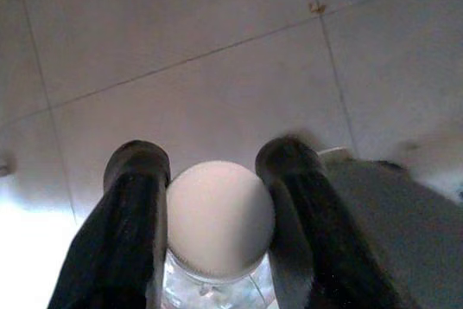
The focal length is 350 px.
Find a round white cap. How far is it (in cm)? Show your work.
Location: (219, 203)
Opposite edges: (219, 161), (223, 277)
Size in pixels = √((223 - 219)² + (277 - 161)²) = 116 px
Physical size ≈ 2.8 cm
Depth = focal length × physical size / size in pixels = 350 × 2.8 / 116 = 8.4 cm
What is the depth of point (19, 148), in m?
0.800
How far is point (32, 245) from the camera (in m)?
0.801
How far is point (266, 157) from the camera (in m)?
0.091
